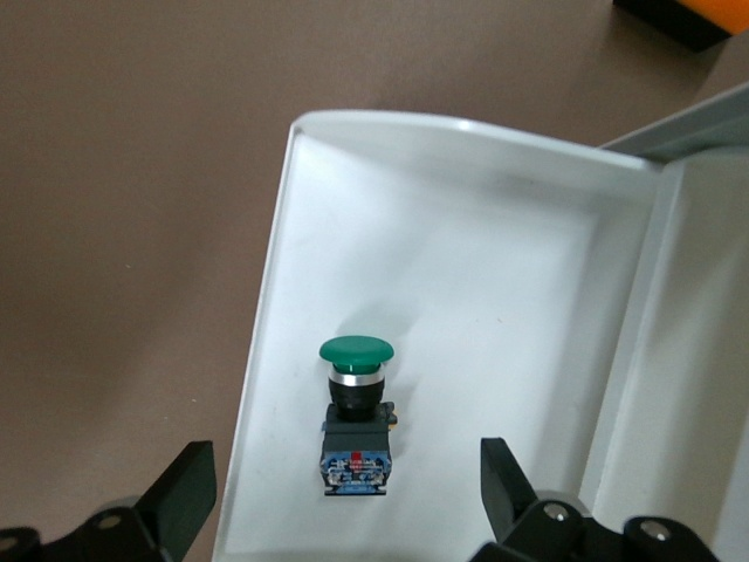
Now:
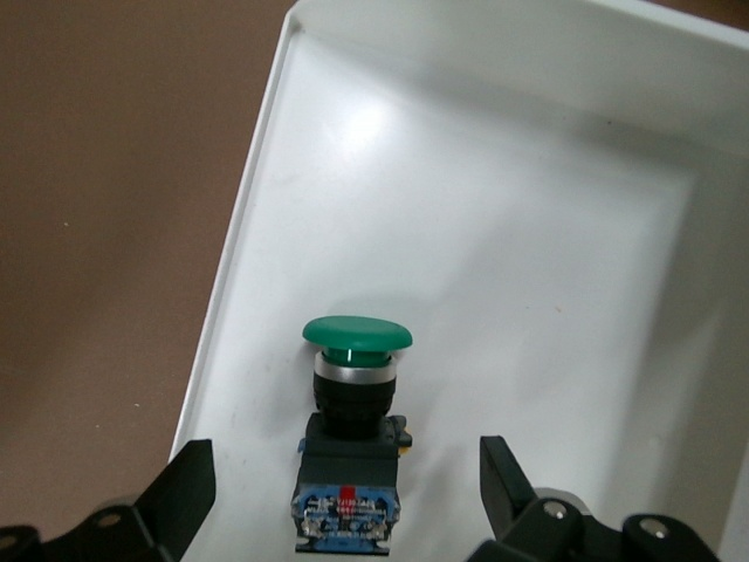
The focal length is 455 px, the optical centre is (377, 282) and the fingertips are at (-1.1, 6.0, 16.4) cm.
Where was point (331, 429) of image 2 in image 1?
[342, 415]
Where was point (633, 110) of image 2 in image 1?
[547, 176]
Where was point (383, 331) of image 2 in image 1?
[373, 349]
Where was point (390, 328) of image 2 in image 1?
[378, 345]
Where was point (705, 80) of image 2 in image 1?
[585, 168]
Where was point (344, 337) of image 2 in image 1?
[347, 356]
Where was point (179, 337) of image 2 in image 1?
[222, 347]
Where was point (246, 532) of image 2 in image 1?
[289, 486]
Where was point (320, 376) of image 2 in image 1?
[332, 380]
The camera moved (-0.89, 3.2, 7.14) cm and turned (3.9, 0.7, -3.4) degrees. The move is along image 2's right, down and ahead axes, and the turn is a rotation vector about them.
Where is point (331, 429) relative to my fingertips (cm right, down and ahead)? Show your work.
In image 1: (342, 415)
Lens distortion: small
Corrected for the turn = (342, 415) rotated by (-3.9, -0.7, 3.4) degrees = (327, 447)
Parallax in y = 447 - 429 = 18 px
Pixels from centre = 447 - 282 = 165 px
Depth = (focal length * move down - pixels from centre * move ahead) / parallax = (455 * 3.2 - 165 * 7.14) / 18 = (1456 - 1178.1) / 18 = 277.9 / 18 = 15.4 cm
Right of the camera = (x - centre x) * depth / focal length = (331 - 377) * 15.4 / 455 = -1.6 cm
Down from the camera = (y - centre y) * depth / focal length = (429 - 282) * 15.4 / 455 = 5.0 cm
Offset = (right, down, depth) - fingertips = (-1.6, 5.0, 15.4) - (-1.1, 6.0, 16.4) = (-0.5, -1.0, -1.0) cm
Is that point where the fingertips would close? maybe
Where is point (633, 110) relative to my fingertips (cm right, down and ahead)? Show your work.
In image 1: (547, 176)
Lens distortion: small
Corrected for the turn = (547, 176) rotated by (-3.9, -0.7, 3.4) degrees = (544, 218)
Parallax in y = 218 - 110 = 108 px
Pixels from centre = 218 - 282 = -64 px
Depth = (focal length * move down - pixels from centre * move ahead) / parallax = (455 * 3.2 - (-64) * 7.14) / 108 = (1456 - (-456.96)) / 108 = 1912.96 / 108 = 17.7 cm
Right of the camera ~ 10.1 cm
Down from the camera ~ -6.8 cm
Offset = (right, down, depth) - fingertips = (10.1, -6.8, 17.7) - (-1.1, 6.0, 16.4) = (11.2, -12.8, 1.3) cm
Is that point where the fingertips would close? no
